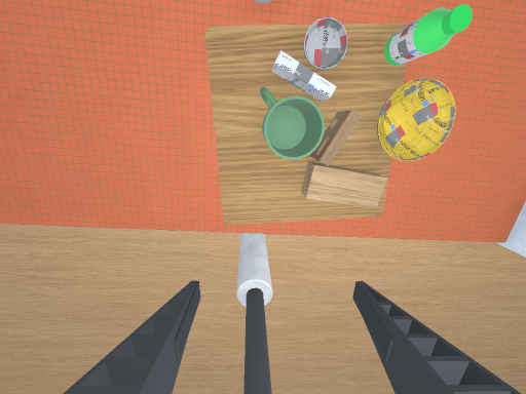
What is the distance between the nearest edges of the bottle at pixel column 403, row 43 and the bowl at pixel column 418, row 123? 3.3 cm
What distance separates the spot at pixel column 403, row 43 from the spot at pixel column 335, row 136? 17.9 cm
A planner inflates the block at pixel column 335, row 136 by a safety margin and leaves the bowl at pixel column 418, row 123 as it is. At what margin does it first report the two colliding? 4.3 cm
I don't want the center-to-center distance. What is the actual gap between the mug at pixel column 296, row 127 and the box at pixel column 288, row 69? 2.8 cm
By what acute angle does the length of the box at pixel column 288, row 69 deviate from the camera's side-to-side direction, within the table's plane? 28°
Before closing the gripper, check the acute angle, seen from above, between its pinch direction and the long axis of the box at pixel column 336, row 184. 10°
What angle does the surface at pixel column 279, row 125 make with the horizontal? 0°
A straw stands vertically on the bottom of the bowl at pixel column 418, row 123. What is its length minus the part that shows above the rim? 4.0 cm
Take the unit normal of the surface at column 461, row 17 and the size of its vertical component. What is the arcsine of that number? 90°
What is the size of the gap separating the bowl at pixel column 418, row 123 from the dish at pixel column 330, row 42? 10.8 cm
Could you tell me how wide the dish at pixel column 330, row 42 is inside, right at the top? 7.4 cm
